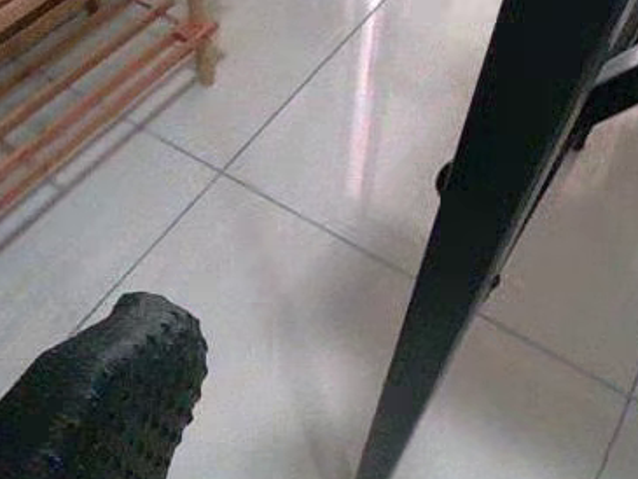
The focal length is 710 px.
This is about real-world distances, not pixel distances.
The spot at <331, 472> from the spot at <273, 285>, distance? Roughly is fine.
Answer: ~228 mm
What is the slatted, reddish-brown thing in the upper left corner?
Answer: It looks like a wooden rack or shelf made of slats.
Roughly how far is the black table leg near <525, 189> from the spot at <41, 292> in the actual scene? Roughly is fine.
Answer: About 742 mm.
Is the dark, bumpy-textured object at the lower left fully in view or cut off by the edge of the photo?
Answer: It is cut off by the edge of the photo.
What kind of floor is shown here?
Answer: It is a shiny, pale tiled floor with dark grout lines.
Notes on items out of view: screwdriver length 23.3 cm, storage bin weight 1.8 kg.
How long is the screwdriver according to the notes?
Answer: The screwdriver is 23.3 cm long.
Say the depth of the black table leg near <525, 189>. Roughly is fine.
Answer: Close to 177 mm.
